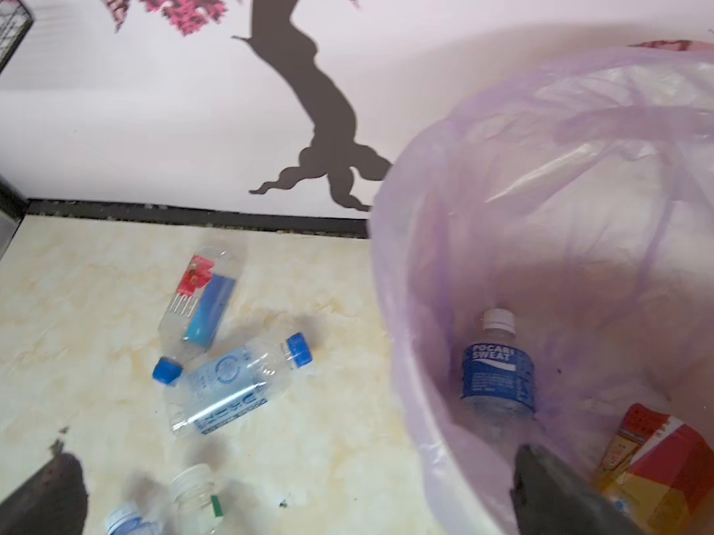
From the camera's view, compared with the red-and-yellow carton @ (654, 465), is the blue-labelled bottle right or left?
Left.

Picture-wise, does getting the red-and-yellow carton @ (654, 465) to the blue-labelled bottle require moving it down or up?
Up.

